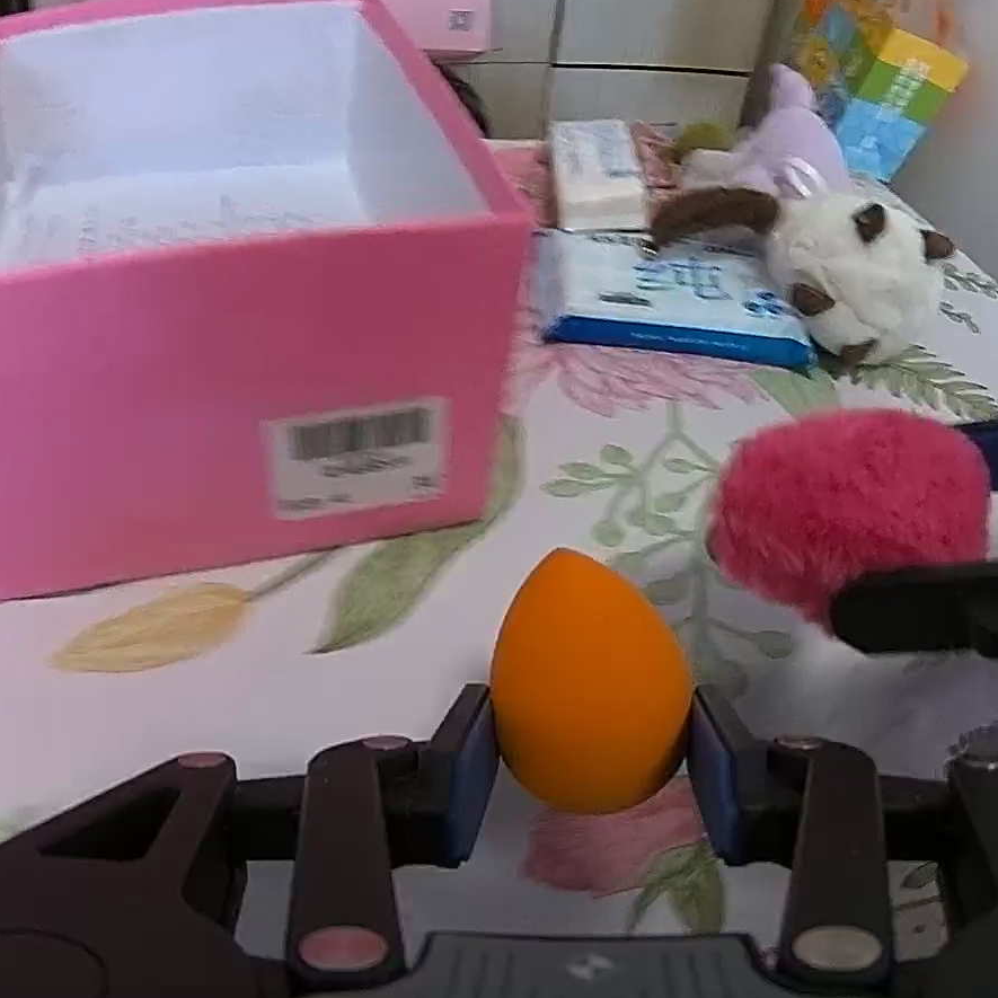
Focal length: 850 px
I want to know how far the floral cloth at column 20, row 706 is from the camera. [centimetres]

Depth: 19.7 centimetres.

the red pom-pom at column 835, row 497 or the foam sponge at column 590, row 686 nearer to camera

The foam sponge sits closer.

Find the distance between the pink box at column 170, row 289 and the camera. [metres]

It's roughly 0.169 metres from the lens.

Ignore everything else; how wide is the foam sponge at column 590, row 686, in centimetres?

I'd estimate 3.6 centimetres.

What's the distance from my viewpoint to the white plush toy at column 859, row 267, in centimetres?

Estimated at 33.9 centimetres.

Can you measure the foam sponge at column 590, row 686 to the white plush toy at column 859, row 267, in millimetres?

Close to 264 millimetres.

